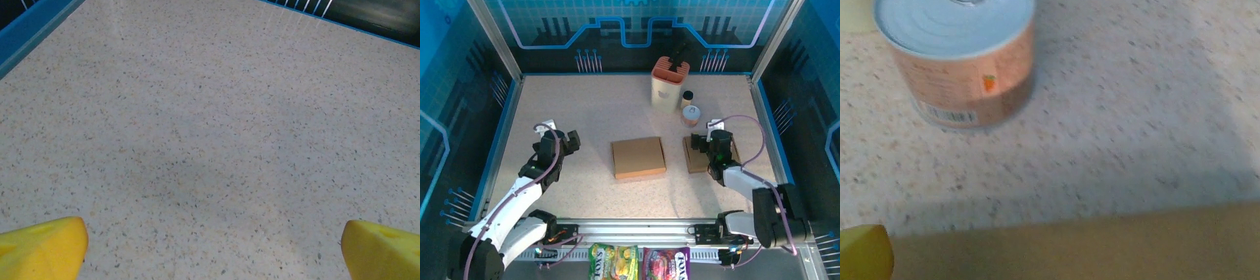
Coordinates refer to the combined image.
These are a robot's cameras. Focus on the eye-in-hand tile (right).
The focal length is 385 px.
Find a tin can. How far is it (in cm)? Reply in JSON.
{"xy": [957, 40], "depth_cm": 16.7}
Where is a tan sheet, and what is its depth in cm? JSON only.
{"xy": [1094, 270], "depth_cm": 14.1}
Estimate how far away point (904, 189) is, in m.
0.19
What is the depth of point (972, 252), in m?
0.14
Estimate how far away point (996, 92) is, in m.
0.19
